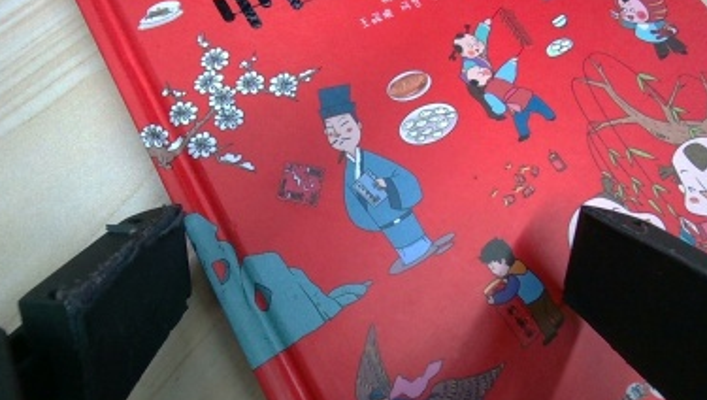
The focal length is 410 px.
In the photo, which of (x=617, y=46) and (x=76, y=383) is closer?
(x=76, y=383)

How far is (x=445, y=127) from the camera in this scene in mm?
100

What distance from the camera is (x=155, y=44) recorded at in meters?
0.10

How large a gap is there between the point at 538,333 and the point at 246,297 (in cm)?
6.3

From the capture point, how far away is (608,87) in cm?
11.0

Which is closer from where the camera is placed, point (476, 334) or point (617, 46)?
point (476, 334)

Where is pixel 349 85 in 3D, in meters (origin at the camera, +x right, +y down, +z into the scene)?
(-0.001, -0.028, 0.100)

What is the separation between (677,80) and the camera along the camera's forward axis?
0.375 ft

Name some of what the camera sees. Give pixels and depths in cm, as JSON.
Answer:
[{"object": "red cover", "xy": [430, 155], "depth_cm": 9.7}]

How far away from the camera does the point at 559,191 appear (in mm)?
99

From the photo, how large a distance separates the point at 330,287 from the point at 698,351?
61mm

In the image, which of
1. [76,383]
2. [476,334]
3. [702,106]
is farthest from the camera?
[702,106]

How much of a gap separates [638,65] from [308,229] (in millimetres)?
102

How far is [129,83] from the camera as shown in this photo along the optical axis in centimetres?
9.4

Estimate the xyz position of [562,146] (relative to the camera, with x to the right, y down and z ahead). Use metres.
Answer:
(0.052, -0.013, 0.103)

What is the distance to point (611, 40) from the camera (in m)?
0.12

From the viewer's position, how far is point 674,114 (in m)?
0.11

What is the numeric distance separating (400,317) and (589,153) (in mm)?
63
